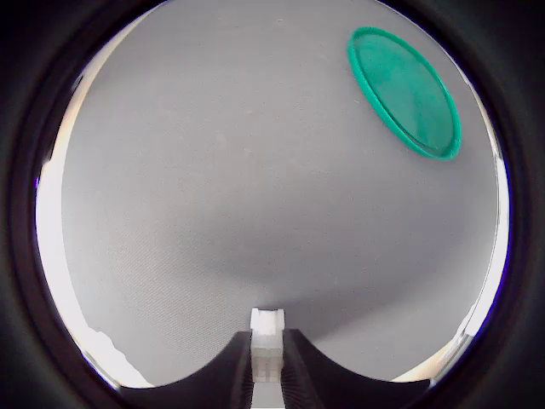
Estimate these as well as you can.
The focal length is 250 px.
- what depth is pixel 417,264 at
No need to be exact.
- 4 inches
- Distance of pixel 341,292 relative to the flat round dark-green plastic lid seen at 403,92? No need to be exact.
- 4 inches
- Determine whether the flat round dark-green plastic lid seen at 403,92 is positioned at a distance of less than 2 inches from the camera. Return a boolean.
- false
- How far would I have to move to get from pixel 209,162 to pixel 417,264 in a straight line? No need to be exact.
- 4 inches
